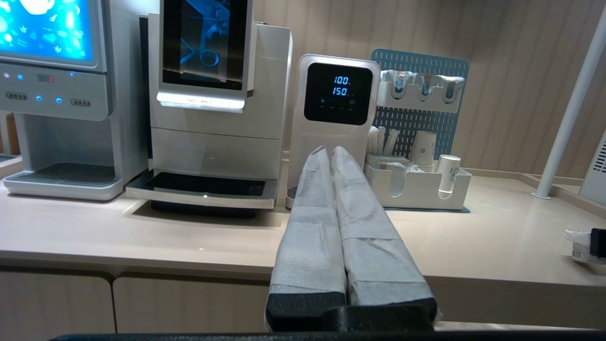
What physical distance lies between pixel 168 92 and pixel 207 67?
8.4 centimetres

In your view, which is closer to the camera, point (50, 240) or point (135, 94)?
point (50, 240)

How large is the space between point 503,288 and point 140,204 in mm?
737

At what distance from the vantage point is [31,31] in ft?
1.89

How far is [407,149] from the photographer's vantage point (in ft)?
2.99

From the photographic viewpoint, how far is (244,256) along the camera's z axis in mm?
529

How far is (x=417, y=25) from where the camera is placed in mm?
1056

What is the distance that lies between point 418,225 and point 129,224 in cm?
62.0

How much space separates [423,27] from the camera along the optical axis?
1.06m

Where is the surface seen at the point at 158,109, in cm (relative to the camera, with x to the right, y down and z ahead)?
(-32.1, -14.2, 68.1)

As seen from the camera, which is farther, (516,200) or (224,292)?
(516,200)

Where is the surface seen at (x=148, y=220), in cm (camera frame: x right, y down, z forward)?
(-30.9, 9.2, 61.4)

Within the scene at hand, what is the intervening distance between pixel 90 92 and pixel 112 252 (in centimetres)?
32.4

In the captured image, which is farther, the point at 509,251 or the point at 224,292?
the point at 509,251

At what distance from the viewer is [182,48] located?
554mm

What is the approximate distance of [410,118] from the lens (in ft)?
2.87

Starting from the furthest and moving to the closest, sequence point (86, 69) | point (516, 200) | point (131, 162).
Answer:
point (516, 200) → point (131, 162) → point (86, 69)

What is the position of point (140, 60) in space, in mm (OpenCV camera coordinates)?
(-373, -258, 702)

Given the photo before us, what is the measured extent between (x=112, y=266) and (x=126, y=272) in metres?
0.03

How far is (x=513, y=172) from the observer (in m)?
1.24

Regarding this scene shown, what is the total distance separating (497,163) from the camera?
123.4 centimetres

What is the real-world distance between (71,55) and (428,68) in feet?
2.71

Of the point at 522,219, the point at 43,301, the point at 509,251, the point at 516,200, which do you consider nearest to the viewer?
the point at 43,301
